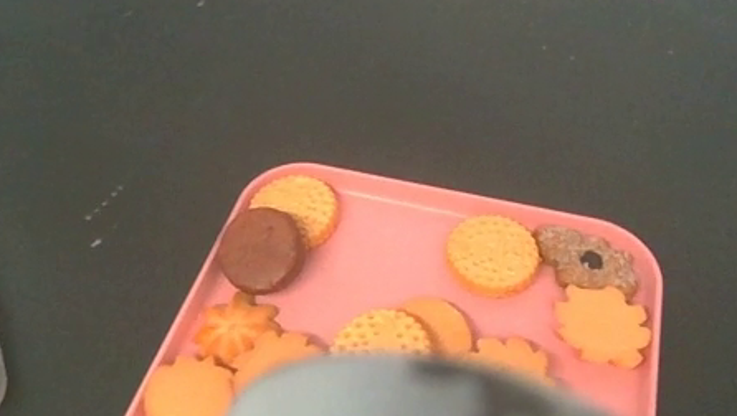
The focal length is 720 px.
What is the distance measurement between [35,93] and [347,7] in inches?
8.95

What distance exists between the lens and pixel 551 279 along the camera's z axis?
1.188 ft

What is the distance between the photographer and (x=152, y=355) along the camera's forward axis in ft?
1.125

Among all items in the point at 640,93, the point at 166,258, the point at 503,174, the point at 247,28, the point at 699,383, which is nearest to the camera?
the point at 699,383

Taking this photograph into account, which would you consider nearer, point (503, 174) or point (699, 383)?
point (699, 383)

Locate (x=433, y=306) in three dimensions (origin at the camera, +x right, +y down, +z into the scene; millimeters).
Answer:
(31, 47, 345)

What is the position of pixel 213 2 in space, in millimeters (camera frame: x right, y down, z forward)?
(-117, -155, 535)

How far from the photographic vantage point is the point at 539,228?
375mm

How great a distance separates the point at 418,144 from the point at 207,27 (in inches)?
7.59

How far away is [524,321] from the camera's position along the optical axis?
1.142 feet

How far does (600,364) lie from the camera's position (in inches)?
12.94

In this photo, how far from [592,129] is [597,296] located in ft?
0.431

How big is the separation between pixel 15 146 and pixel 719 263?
41.2 centimetres

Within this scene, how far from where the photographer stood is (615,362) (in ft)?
1.064

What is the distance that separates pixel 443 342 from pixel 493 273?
1.87 inches

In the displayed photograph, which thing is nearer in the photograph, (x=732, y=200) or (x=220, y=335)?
(x=220, y=335)

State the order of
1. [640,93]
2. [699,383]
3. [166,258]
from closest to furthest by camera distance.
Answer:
[699,383] < [166,258] < [640,93]

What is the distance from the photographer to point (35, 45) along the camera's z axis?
50.9 centimetres

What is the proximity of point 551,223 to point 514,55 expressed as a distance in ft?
0.493

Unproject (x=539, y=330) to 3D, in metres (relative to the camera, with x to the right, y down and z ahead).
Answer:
(0.081, 0.059, 0.344)

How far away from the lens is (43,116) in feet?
1.503

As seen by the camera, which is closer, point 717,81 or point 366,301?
point 366,301

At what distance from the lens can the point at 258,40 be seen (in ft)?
1.648
